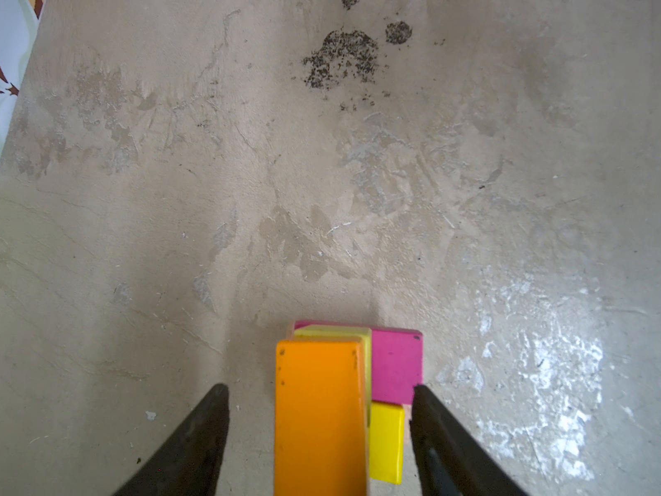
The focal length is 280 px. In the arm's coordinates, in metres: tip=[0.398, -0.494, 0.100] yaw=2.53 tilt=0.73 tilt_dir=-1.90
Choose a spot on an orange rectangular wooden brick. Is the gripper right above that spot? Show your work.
Orange rectangular wooden brick: at (319, 416)
Spot straight below the gripper: (317, 405)
Gap right in the image ≈ 0.003 m
Gap up in the image ≈ -0.002 m
Image right, in the arm's axes = (cos(yaw), sin(yaw)) = (cos(2.53), sin(2.53)) = (-0.819, 0.574)
Image up, in the arm's axes = (-sin(yaw), cos(yaw)) = (-0.574, -0.819)
Move = gap right × image right + gap up × image up = 0.003 × (-0.819, 0.574) + (-0.002) × (-0.574, -0.819) = (-0.001, 0.003) m
Goal = tip + move = (0.398, -0.494) + (-0.001, 0.003) = (0.397, -0.491) m
Length of the move = √((-0.001)² + 0.003²) = 0.003 m
Lined up (within 0.02 m)? 0.003 < 0.02, so yes
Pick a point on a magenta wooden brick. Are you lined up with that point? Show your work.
Magenta wooden brick: at (397, 365)
Spot straight below the gripper: (317, 405)
Gap right in the image ≈ 0.027 m
Gap up in the image ≈ 0.007 m
Image right, in the arm's axes = (cos(yaw), sin(yaw)) = (cos(2.53), sin(2.53)) = (-0.819, 0.574)
Image up, in the arm's axes = (-sin(yaw), cos(yaw)) = (-0.574, -0.819)
Move = gap right × image right + gap up × image up = 0.027 × (-0.819, 0.574) + 0.007 × (-0.574, -0.819) = (-0.026, 0.010) m
Goal = tip + move = (0.398, -0.494) + (-0.026, 0.010) = (0.372, -0.484) m
Length of the move = √((-0.026)² + 0.010²) = 0.028 m
Lined up (within 0.02 m)? 0.028 ≥ 0.02, so no
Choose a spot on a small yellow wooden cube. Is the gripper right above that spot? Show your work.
Small yellow wooden cube: at (386, 442)
Spot straight below the gripper: (317, 405)
Gap right in the image ≈ 0.020 m
Gap up in the image ≈ -0.024 m
Image right, in the arm's axes = (cos(yaw), sin(yaw)) = (cos(2.53), sin(2.53)) = (-0.819, 0.574)
Image up, in the arm's axes = (-sin(yaw), cos(yaw)) = (-0.574, -0.819)
Move = gap right × image right + gap up × image up = 0.020 × (-0.819, 0.574) + (-0.024) × (-0.574, -0.819) = (-0.003, 0.031) m
Goal = tip + move = (0.398, -0.494) + (-0.003, 0.031) = (0.395, -0.463) m
Length of the move = √((-0.003)² + 0.031²) = 0.031 m
Lined up (within 0.02 m)? 0.031 ≥ 0.02, so no
